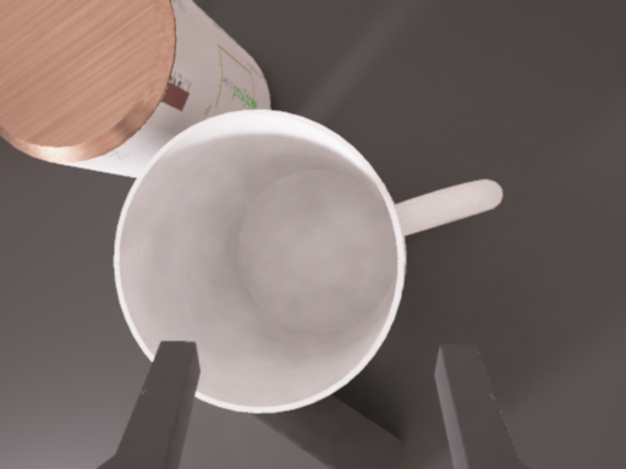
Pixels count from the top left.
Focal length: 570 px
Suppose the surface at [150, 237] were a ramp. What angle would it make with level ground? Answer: 88°
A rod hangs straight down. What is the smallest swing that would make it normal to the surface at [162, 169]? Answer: 89°
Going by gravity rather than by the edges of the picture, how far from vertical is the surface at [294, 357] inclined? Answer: 4°
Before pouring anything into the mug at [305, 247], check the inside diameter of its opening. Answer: 8.9 cm
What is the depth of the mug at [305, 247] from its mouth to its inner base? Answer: 9.5 cm
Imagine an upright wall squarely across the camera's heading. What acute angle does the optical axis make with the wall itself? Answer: 12°
